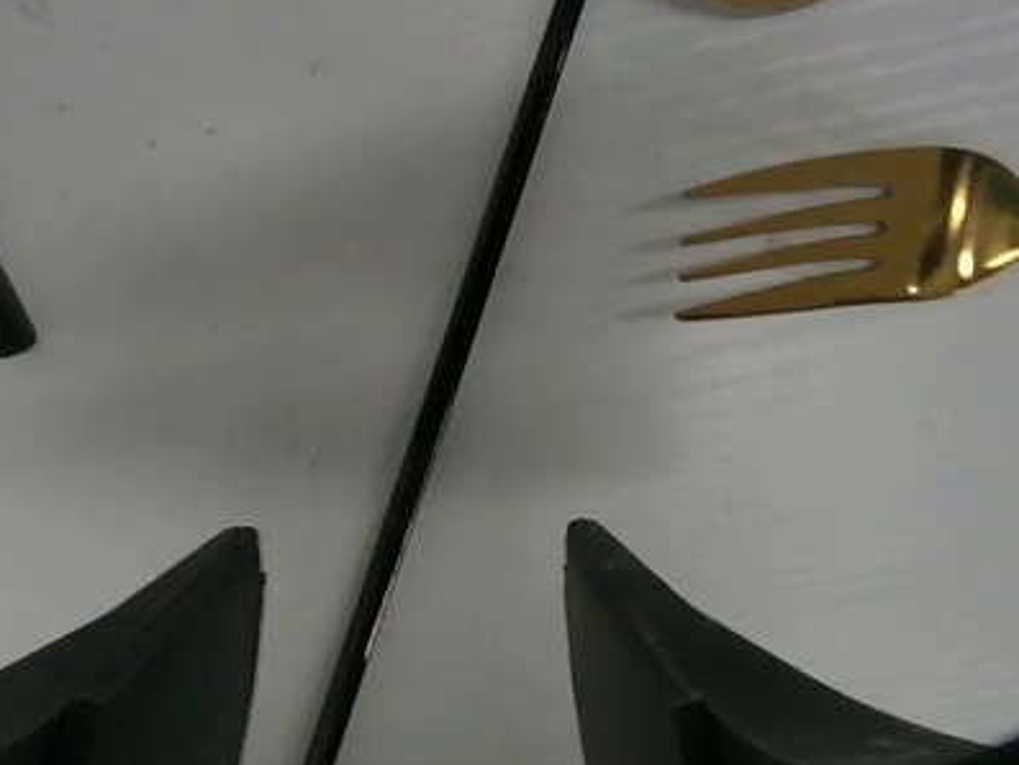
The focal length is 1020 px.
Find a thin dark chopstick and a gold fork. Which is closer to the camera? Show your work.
Thin dark chopstick: pixel (368, 617), depth ≈ 19.2 cm
Gold fork: pixel (948, 214), depth ≈ 15.0 cm
Depths: 15.0 < 19.2
Closer to the camera: gold fork
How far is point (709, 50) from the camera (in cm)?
14.5
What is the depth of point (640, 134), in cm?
15.1
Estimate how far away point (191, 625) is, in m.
0.105
